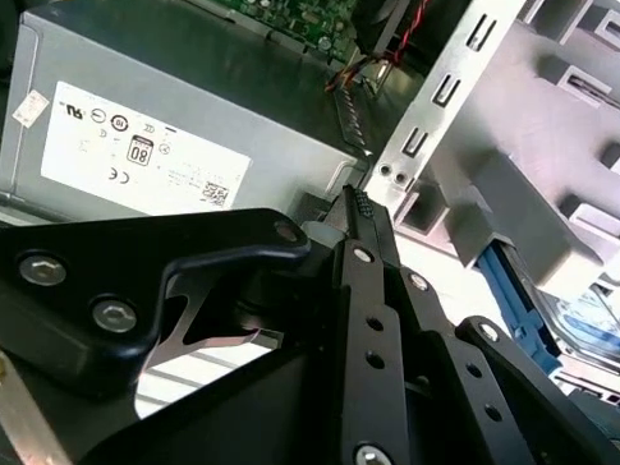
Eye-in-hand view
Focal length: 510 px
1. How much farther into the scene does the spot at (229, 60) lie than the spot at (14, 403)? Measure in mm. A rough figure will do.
approximately 172 millimeters
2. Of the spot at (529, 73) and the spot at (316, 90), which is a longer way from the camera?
the spot at (529, 73)
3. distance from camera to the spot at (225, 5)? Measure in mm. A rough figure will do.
approximately 314 millimeters
